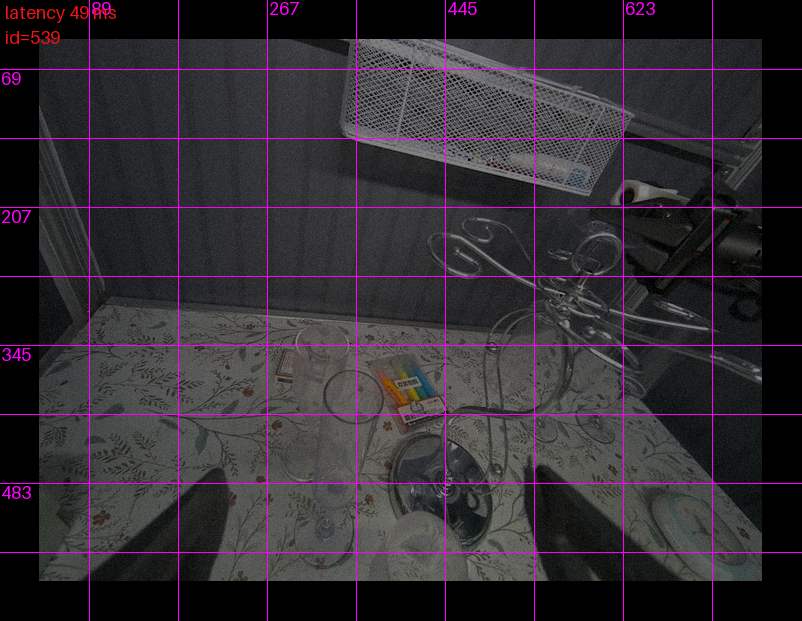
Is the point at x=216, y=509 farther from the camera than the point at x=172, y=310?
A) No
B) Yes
A) No
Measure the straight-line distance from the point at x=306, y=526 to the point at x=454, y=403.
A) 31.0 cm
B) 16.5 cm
A) 31.0 cm
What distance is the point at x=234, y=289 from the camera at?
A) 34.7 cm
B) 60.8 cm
B) 60.8 cm
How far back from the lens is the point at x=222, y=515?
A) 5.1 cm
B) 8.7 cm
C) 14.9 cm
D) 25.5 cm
B) 8.7 cm
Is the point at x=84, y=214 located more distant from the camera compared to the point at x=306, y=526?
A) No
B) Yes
B) Yes
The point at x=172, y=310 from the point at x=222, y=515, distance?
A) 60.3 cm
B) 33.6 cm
A) 60.3 cm
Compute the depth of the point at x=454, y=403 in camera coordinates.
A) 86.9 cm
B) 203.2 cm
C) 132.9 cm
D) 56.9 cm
D) 56.9 cm
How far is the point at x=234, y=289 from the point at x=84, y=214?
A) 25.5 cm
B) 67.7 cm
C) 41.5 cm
A) 25.5 cm
